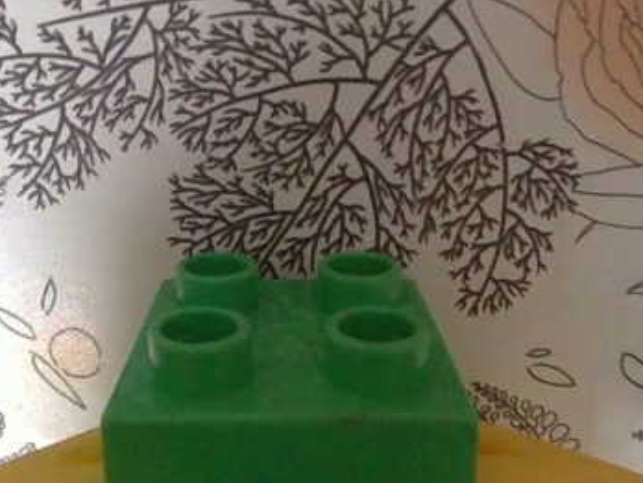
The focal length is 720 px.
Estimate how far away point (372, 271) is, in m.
0.084
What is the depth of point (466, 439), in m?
0.061
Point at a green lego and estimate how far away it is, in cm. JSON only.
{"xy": [292, 424], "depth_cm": 5.9}
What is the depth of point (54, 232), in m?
0.093
